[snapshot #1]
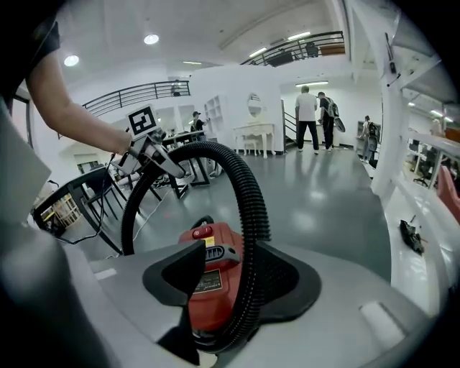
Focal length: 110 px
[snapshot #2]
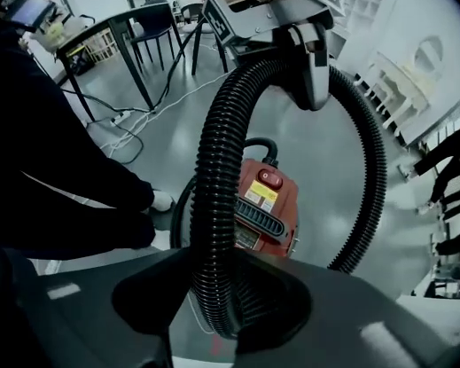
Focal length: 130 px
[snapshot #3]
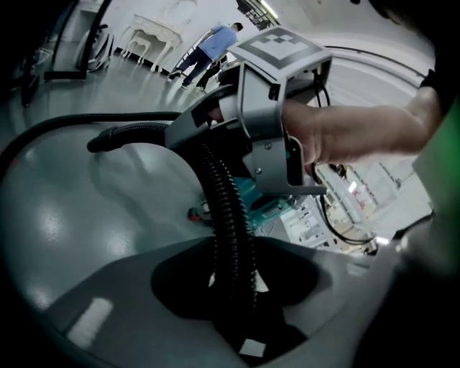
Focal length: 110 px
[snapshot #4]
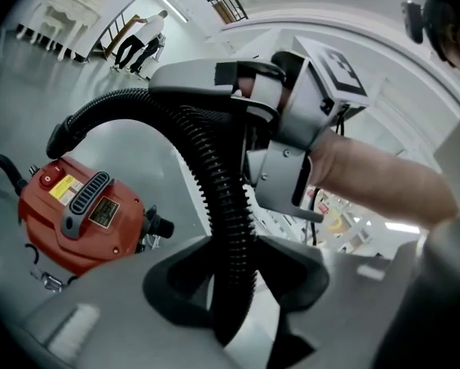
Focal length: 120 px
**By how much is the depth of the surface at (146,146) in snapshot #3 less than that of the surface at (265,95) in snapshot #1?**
5.2 feet

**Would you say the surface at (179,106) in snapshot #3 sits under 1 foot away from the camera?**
nope

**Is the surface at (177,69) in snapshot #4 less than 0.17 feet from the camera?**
nope

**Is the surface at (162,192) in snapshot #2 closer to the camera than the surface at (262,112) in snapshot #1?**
yep

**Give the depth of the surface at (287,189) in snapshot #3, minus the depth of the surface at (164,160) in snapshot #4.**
-3.6 feet

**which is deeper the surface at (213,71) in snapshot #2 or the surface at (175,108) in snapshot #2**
the surface at (213,71) in snapshot #2

